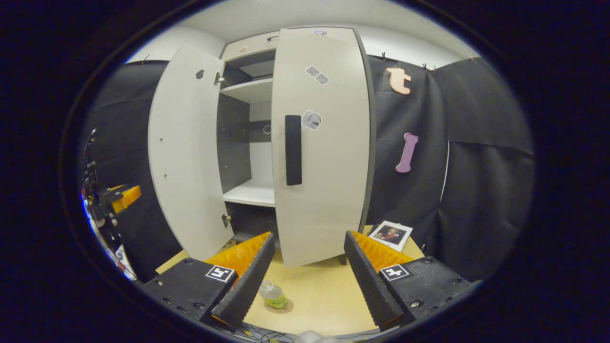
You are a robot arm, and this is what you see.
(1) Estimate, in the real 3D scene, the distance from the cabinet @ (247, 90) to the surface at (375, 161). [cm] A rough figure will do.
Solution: about 84 centimetres
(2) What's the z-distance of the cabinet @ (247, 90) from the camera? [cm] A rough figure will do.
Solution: about 44 centimetres
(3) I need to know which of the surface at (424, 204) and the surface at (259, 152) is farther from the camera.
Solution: the surface at (424, 204)
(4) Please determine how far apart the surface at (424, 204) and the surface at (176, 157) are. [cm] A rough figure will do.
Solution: about 138 centimetres
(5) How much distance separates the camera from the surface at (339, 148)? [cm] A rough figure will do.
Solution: about 36 centimetres
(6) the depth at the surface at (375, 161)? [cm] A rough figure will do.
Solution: about 90 centimetres
